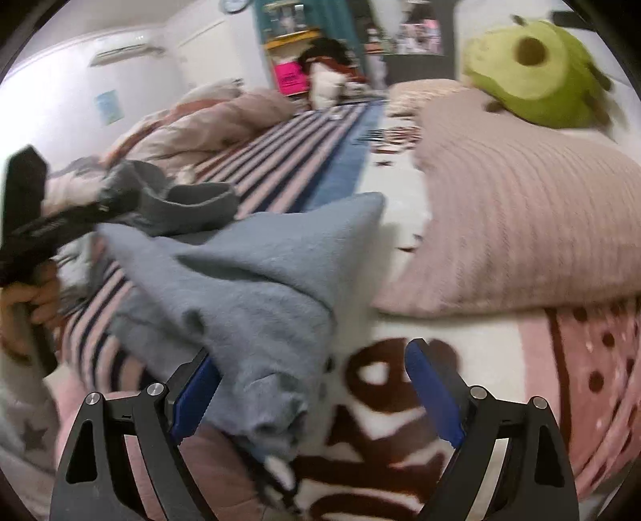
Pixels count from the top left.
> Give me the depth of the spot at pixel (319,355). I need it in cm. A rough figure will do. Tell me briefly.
Roughly 12 cm from the viewpoint.
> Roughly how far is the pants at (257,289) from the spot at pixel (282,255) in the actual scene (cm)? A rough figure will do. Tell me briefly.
roughly 3 cm
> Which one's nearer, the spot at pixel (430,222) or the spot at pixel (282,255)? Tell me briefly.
The spot at pixel (282,255).
